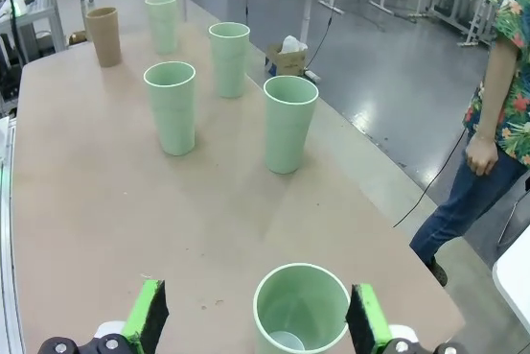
### What does the mint cup at pixel <168, 92> measure across?
A) 15.9 centimeters
B) 7.4 centimeters
B)

### How long is the mint cup at pixel <168, 92> please?
A) 11.9 centimeters
B) 17.4 centimeters
C) 25.4 centimeters
D) 37.1 centimeters
B)

### Estimate the camera's range to the tan-brown cup at pixel <102, 18>.
A) 54.8 centimeters
B) 79.2 centimeters
B)

